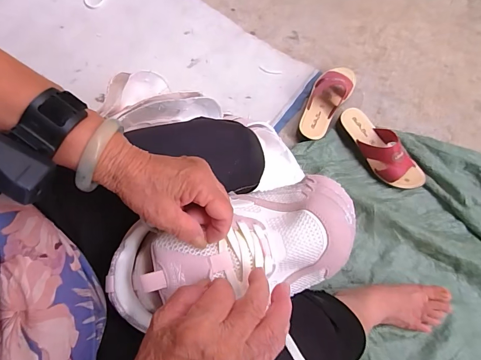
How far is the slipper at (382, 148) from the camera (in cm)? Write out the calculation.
Edge pixels: (351, 108), (410, 189)
Actual span across the line of sight ≈ 23.0 cm
Span in the image = √((410 − 351)² + (189 − 108)²) = 100 px
Focal length ≈ 340 px
Depth = focal length × actual span / span in the image = 340 × 23.0 / 100 = 78.2 cm
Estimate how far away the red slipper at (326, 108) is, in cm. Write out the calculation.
Edge pixels: (346, 68), (302, 136)
Actual span across the line of sight ≈ 19.7 cm
Span in the image = √((346 − 302)² + (136 − 68)²) = 81 px
Depth = focal length × actual span / span in the image = 340 × 19.7 / 81 = 82.7 cm
